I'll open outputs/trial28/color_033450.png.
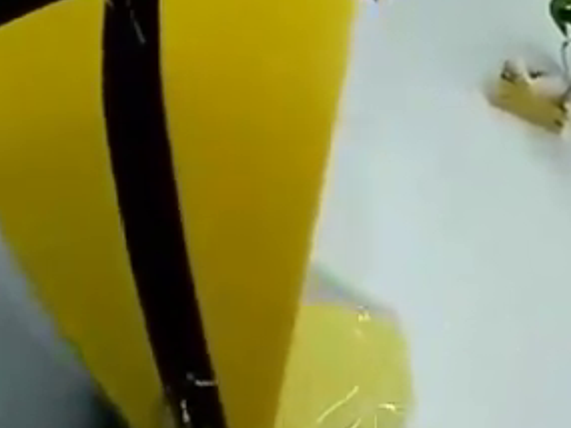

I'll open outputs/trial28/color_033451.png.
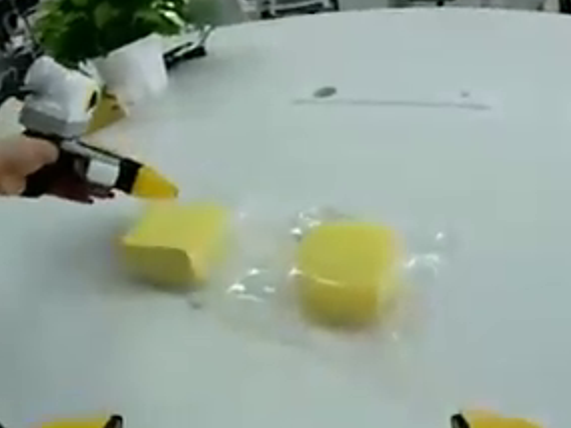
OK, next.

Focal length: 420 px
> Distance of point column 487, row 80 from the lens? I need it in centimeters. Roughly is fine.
about 57 cm
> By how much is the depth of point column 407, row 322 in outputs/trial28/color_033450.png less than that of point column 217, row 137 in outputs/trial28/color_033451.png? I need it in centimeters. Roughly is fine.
22 cm
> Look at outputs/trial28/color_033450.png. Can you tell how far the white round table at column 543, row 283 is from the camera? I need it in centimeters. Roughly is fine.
about 41 cm
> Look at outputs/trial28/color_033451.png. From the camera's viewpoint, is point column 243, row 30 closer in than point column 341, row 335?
no
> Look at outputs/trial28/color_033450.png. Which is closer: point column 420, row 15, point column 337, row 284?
point column 337, row 284
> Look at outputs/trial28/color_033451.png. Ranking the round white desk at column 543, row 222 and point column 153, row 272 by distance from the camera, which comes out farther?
point column 153, row 272
